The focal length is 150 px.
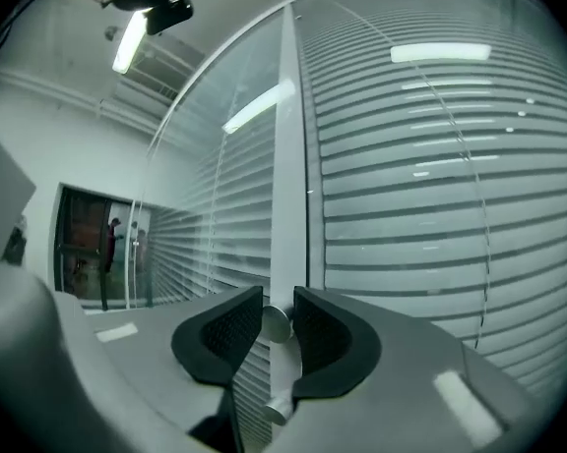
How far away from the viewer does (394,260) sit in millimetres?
90

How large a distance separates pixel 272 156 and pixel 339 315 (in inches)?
6.91

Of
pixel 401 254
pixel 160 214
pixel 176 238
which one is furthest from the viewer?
pixel 160 214

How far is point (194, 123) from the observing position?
1.347 ft

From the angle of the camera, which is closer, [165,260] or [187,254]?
[187,254]

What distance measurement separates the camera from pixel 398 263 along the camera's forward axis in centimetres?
8.8

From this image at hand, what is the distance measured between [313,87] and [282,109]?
55 millimetres

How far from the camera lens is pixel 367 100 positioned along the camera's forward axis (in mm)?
109

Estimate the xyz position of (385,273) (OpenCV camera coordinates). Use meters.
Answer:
(0.073, 0.034, 0.092)

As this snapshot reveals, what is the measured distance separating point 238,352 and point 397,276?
0.396 ft

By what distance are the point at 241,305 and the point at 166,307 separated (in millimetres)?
45

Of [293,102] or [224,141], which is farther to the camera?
[224,141]

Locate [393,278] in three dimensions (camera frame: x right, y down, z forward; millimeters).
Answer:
(77, 37, 89)

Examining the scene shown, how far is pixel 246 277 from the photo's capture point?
0.573 ft

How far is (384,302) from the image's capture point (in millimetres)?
88

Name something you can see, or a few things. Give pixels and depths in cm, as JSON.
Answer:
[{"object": "small round silver knob", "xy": [275, 323], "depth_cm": 12.0}]

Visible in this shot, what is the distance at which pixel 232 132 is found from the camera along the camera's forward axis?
24.3cm

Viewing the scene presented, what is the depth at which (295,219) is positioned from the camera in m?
0.125
